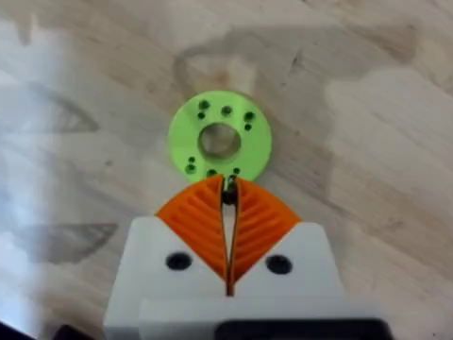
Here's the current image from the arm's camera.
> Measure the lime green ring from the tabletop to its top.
20 millimeters.
